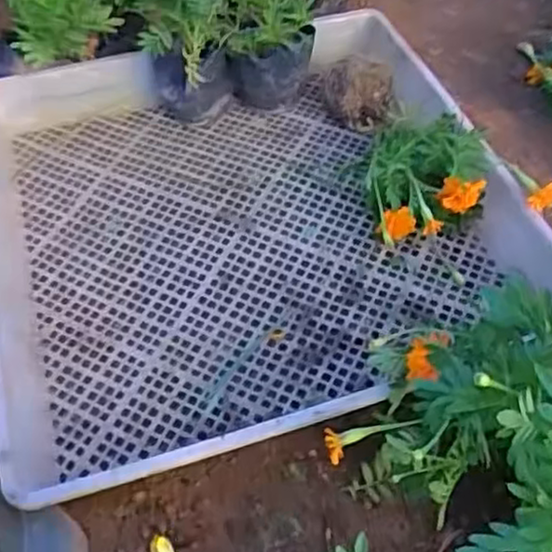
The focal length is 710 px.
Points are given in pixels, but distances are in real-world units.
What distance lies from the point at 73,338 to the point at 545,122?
48.3 centimetres

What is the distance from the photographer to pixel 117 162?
676 mm

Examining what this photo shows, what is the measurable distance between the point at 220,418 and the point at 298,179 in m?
0.23

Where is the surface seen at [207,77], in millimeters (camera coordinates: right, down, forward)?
(-65, -186, 660)

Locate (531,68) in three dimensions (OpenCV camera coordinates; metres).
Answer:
(0.259, -0.211, 0.718)

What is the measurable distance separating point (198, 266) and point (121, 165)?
5.83 inches

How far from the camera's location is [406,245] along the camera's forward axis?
1.968 feet

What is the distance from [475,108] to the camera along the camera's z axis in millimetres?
713

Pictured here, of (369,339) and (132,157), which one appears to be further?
(132,157)

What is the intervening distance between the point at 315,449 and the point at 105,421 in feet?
0.50

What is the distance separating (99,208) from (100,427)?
0.697 feet

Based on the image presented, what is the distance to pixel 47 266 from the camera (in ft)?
1.98

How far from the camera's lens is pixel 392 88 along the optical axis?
0.67 meters

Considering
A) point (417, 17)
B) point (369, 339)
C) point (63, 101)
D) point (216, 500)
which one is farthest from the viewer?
point (417, 17)

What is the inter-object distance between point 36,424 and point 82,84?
1.104 ft

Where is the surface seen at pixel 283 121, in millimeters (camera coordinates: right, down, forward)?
(7, -151, 689)

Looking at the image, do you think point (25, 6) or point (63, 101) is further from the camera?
point (63, 101)

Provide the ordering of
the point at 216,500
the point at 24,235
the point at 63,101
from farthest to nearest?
the point at 63,101, the point at 24,235, the point at 216,500

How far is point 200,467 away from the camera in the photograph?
0.50 metres

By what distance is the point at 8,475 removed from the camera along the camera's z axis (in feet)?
1.48

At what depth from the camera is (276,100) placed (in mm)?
688

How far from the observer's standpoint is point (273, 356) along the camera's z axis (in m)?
0.55

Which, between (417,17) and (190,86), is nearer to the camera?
(190,86)
